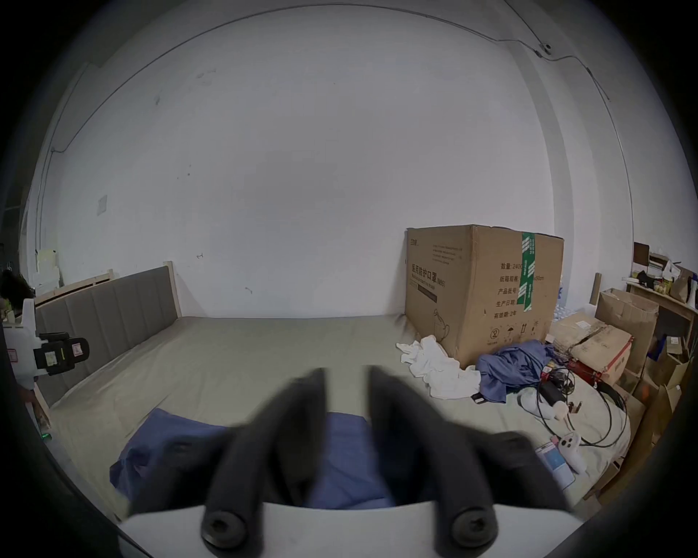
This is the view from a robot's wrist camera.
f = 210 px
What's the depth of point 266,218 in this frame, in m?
1.045 m.

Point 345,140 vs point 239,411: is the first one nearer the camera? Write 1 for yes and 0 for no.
0

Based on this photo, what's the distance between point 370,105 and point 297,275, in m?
1.099 m.

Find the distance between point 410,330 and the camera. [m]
0.955 m.

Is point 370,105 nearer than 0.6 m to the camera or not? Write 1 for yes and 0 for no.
0

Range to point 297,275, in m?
1.117 m.

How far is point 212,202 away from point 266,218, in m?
0.380 m.

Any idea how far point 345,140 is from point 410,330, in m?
1.061 m.

